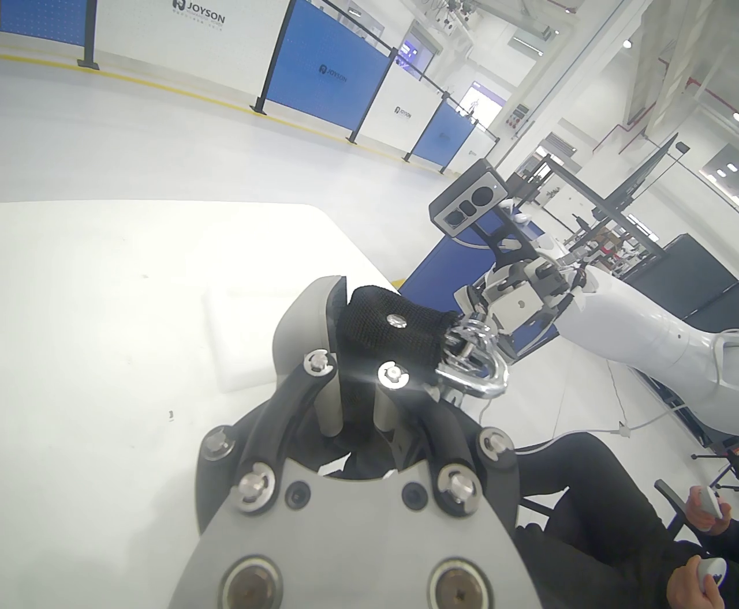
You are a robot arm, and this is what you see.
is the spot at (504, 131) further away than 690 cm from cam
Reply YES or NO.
NO
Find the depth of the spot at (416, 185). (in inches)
169.6 in
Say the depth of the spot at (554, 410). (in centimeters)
208.1 cm
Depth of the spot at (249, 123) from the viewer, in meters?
2.681 m
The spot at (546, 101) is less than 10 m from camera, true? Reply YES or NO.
YES
